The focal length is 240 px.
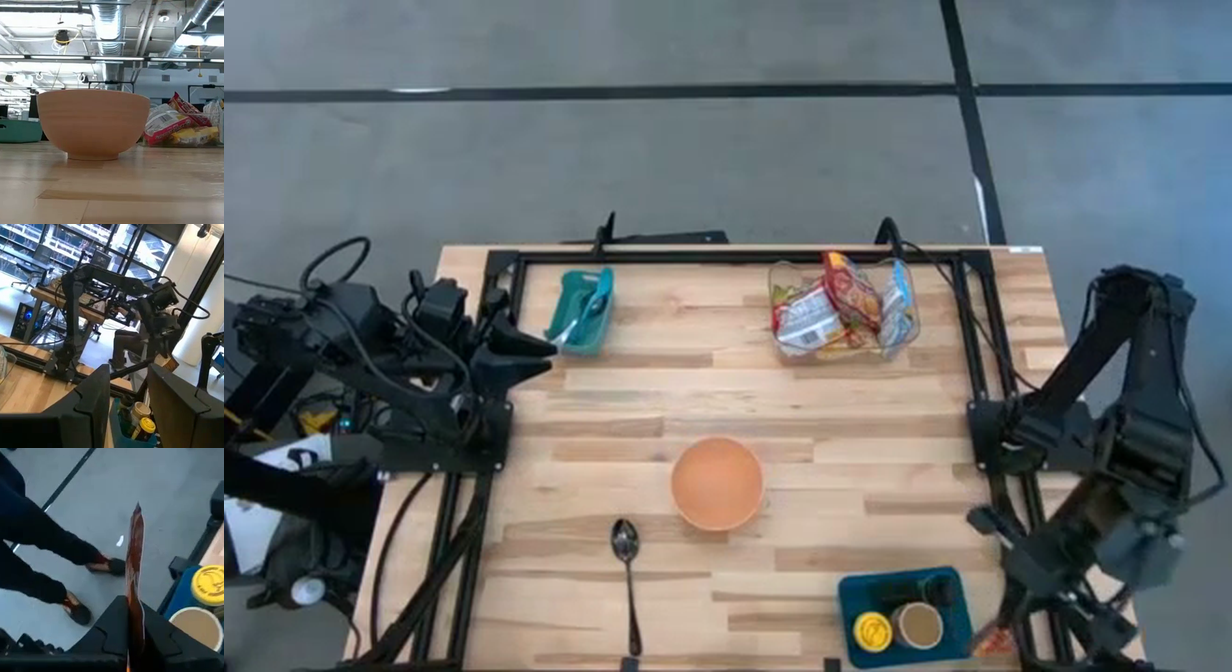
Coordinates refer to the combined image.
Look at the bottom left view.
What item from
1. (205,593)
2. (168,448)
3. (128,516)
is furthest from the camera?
(168,448)

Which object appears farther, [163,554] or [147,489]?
[147,489]

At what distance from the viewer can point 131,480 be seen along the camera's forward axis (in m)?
1.778

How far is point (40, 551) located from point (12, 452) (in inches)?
60.43

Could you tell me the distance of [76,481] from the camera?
6.526ft

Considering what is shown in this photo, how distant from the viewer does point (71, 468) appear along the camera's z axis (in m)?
2.104

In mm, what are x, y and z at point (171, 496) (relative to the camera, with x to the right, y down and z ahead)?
(385, -414, 1585)

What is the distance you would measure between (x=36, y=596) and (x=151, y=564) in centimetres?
66.4

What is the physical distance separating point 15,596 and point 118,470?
47.30 inches

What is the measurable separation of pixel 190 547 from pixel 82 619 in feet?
2.393

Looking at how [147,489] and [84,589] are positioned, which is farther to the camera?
[147,489]

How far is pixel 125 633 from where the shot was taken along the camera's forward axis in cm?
7.2

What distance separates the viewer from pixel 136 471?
180.0cm

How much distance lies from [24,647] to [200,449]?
1731 mm

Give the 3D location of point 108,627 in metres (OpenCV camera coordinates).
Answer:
(-0.001, 0.021, 0.073)

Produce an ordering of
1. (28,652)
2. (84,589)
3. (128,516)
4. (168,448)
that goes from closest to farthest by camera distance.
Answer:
(28,652), (84,589), (128,516), (168,448)

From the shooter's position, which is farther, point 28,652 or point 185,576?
point 28,652

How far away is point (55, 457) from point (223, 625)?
7.548 feet

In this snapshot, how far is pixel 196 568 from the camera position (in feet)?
1.146

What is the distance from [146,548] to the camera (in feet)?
4.810

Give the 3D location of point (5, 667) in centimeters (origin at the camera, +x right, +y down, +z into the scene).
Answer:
(-1.5, 1.5, 3.3)

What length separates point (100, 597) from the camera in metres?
1.387

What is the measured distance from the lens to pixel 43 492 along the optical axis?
2.083 metres
